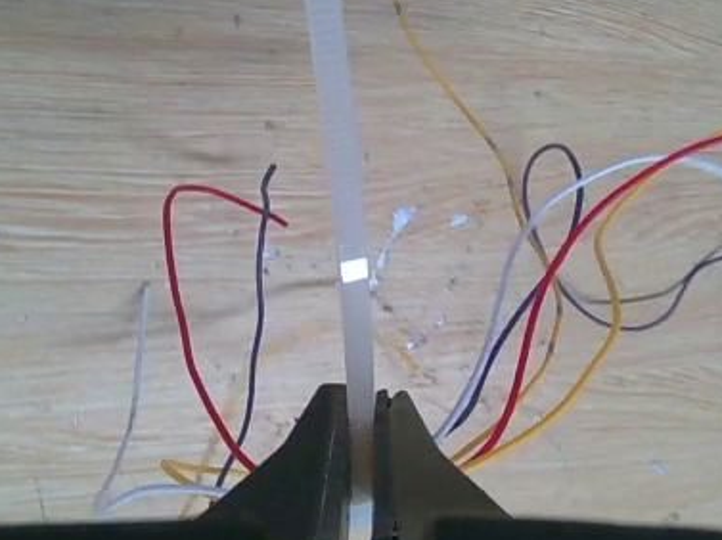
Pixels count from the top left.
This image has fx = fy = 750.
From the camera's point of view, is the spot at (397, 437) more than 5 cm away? yes
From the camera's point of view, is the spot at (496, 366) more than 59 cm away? no
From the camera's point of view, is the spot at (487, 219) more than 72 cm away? no
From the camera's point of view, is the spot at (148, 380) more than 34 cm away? no
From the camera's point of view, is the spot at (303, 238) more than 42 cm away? no
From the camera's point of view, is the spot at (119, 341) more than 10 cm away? yes
